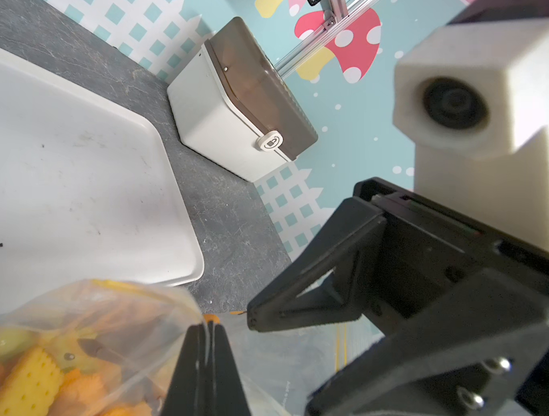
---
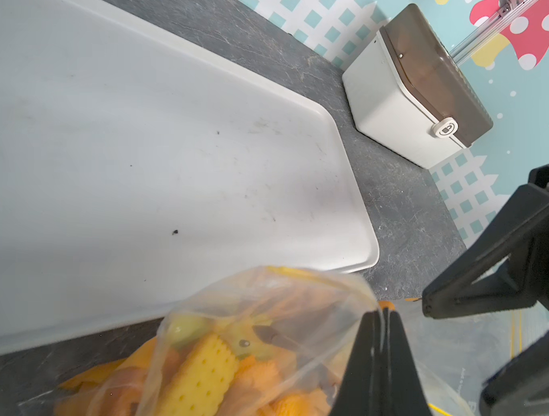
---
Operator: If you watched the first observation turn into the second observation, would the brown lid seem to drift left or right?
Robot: right
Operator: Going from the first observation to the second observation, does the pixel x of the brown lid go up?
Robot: yes
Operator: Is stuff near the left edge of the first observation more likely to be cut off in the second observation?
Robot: no
